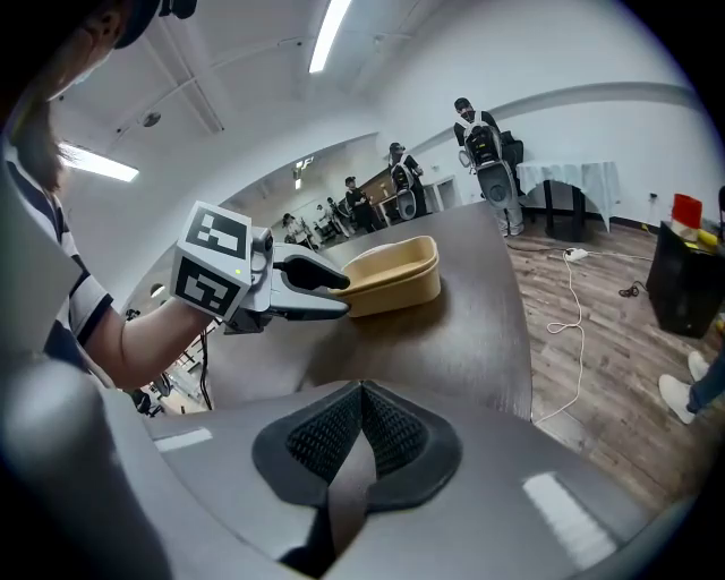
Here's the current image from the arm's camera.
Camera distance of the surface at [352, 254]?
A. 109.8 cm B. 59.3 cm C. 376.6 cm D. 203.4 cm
B
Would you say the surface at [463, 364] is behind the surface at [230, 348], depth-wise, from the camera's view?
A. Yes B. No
B
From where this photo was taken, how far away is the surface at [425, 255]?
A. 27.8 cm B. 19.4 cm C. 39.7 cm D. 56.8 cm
A
